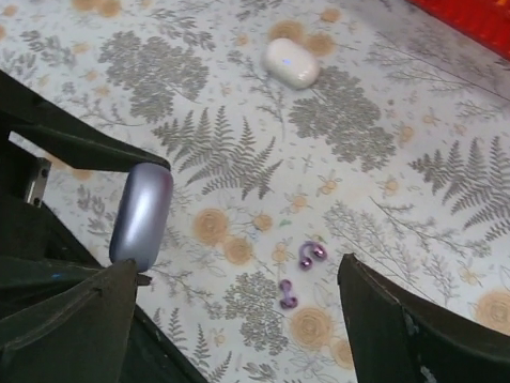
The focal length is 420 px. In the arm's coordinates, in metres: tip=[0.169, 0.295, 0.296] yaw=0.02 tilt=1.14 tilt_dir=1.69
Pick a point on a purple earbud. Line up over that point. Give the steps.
Purple earbud: at (319, 251)
Where the gripper would land: (301, 302)
Gap right in the image ≈ 0.019 m
Gap up in the image ≈ 0.048 m
Image right, in the arm's axes = (cos(yaw), sin(yaw)) = (cos(0.02), sin(0.02)) = (1.000, 0.020)
Image up, in the arm's axes = (-sin(yaw), cos(yaw)) = (-0.020, 1.000)
Move = gap right × image right + gap up × image up = 0.019 × (1.000, 0.020) + 0.048 × (-0.020, 1.000) = (0.018, 0.048) m
Target = tip + move = (0.169, 0.295) + (0.018, 0.048) = (0.187, 0.343) m
Length of the move = √(0.018² + 0.048²) = 0.051 m
Lined up before the move (within 0.02 m)? 0.051 ≥ 0.02, so no
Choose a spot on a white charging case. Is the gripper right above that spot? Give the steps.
White charging case: at (290, 63)
Where the gripper would land: (301, 302)
Gap right in the image ≈ -0.002 m
Gap up in the image ≈ 0.249 m
Image right, in the arm's axes = (cos(yaw), sin(yaw)) = (cos(0.02), sin(0.02)) = (1.000, 0.020)
Image up, in the arm's axes = (-sin(yaw), cos(yaw)) = (-0.020, 1.000)
Move = gap right × image right + gap up × image up = -0.002 × (1.000, 0.020) + 0.249 × (-0.020, 1.000) = (-0.007, 0.249) m
Target = tip + move = (0.169, 0.295) + (-0.007, 0.249) = (0.162, 0.544) m
Length of the move = √((-0.007)² + 0.249²) = 0.249 m
Lined up (within 0.02 m)? 0.249 ≥ 0.02, so no
